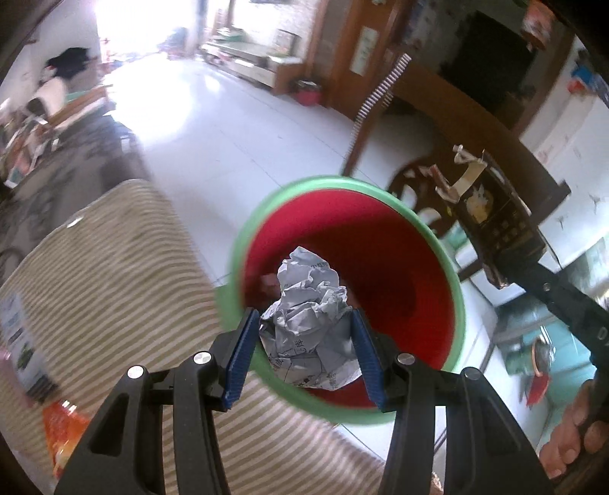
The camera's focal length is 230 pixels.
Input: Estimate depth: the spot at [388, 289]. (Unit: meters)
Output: 0.320
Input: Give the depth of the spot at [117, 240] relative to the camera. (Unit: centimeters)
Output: 22.5
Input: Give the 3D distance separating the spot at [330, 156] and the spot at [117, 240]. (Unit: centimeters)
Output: 154.5
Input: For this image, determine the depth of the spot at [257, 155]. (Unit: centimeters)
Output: 142.5
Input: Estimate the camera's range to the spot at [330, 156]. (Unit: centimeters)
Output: 154.4
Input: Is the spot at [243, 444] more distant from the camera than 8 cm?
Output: yes
